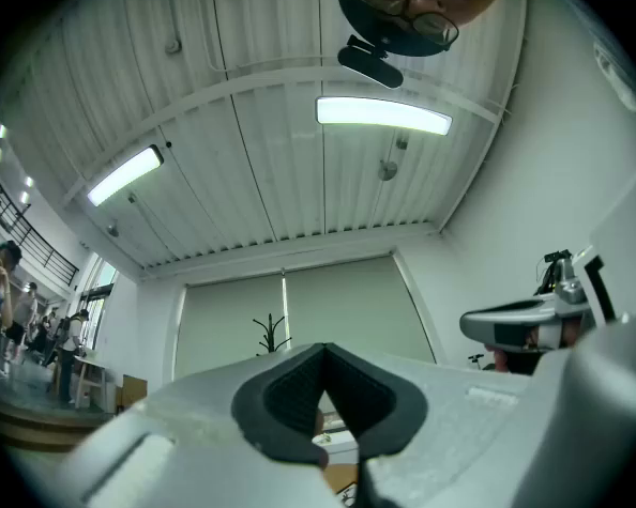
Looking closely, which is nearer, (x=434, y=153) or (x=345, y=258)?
(x=434, y=153)

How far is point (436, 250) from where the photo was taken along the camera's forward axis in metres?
2.25

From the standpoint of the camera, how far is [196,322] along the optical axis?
6.258ft

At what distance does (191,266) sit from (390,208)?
310.6 cm

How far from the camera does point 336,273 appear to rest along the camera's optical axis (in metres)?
2.31

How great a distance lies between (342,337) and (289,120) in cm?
228.9

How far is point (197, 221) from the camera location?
174.9 centimetres

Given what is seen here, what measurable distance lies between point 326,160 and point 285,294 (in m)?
1.71

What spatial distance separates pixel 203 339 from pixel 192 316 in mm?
450

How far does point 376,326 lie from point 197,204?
258.6 centimetres

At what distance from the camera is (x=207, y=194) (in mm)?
1498

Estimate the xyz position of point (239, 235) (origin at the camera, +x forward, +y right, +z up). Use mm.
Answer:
(2085, -1077, 255)

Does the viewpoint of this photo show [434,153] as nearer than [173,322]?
Yes

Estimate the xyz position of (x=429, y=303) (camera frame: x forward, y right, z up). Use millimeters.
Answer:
(1772, 1429, -620)

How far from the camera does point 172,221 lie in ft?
5.38

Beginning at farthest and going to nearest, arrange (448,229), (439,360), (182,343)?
(448,229) → (182,343) → (439,360)

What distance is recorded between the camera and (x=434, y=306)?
68.55 inches

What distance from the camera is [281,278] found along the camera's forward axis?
2.29 meters

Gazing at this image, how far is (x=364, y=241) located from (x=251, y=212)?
1.56 meters

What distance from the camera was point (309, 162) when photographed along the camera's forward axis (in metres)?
1.47

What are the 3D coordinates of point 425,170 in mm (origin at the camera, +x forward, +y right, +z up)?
(1667, 1324, 1043)

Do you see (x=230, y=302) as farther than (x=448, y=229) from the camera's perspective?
No

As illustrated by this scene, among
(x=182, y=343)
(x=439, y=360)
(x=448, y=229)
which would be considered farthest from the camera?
(x=448, y=229)
